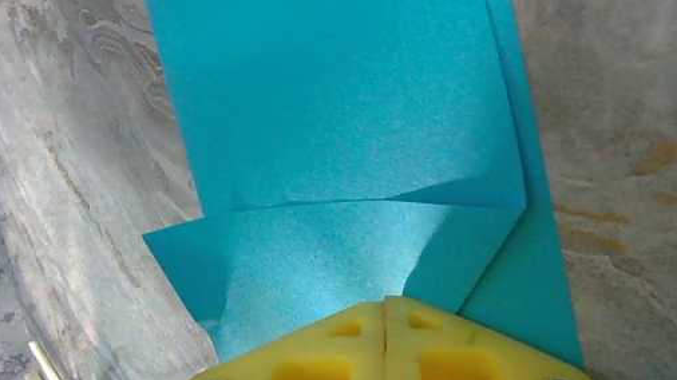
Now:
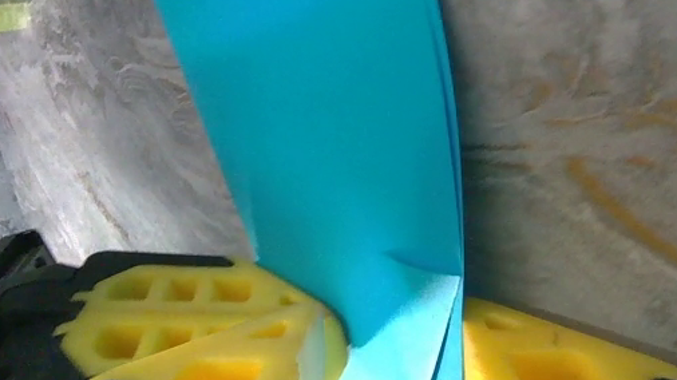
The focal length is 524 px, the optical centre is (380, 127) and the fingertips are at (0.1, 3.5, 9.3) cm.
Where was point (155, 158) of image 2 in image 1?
[125, 132]
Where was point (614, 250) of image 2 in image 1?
out of view
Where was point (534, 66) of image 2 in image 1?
[661, 117]
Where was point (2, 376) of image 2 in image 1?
out of view
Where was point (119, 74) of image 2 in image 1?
[91, 30]
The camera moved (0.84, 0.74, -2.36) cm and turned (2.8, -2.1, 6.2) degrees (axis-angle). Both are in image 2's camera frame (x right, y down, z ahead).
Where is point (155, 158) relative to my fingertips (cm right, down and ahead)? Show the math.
Match in image 1: (125, 132)
Lens distortion: small
Corrected for the turn = (125, 132) rotated by (-2.8, 2.1, -6.2) degrees = (151, 183)
Disparity in y = 183 - 158 = 25 px
Pixels from centre = 183 - 127 = 56 px
Depth = (focal length * move down - pixels from centre * move ahead) / disparity = (524 * 0.74 - 56 * (-2.36)) / 25 = (387.76 - (-132.16)) / 25 = 519.92 / 25 = 20.8 cm
Right of the camera = (x - centre x) * depth / focal length = (155 - 380) * 20.8 / 524 = -8.9 cm
Down from the camera = (y - centre y) * depth / focal length = (158 - 127) * 20.8 / 524 = 1.2 cm
From the fingertips = (right, down, depth) - fingertips = (-8.9, 1.2, 20.8) - (0.1, 3.5, 9.3) = (-9.0, -2.3, 11.5) cm
Between the fingers? no
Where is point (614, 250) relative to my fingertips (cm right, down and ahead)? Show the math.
Match in image 1: out of view, so can't triangulate
Depth ~ 7.6 cm
Right of the camera = (x - centre x) * depth / focal length = (614 - 380) * 7.6 / 524 = 3.4 cm
Down from the camera = (y - centre y) * depth / focal length = (250 - 127) * 7.6 / 524 = 1.8 cm
From the fingertips = (right, down, depth) - fingertips = (3.4, 1.8, 7.6) - (0.1, 3.5, 9.3) = (3.3, -1.7, -1.7) cm
Between the fingers? no
